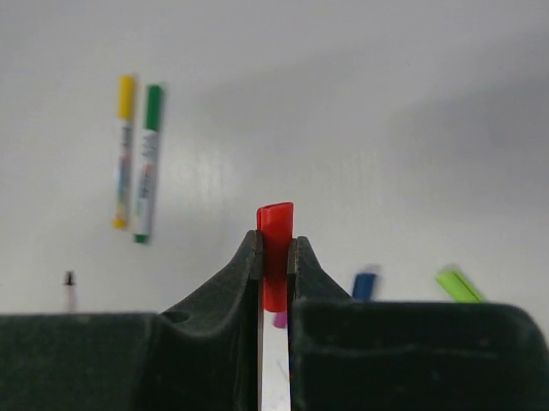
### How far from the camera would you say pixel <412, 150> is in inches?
Approx. 11.2 inches.

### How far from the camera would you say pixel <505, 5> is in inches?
Approx. 10.7 inches.

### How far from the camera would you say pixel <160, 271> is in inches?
Approx. 13.7 inches.

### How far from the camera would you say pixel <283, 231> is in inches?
Approx. 5.6 inches.

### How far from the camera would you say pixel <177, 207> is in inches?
Approx. 13.8 inches.

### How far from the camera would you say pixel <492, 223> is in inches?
Approx. 10.2 inches.

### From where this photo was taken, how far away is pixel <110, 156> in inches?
Approx. 15.1 inches.

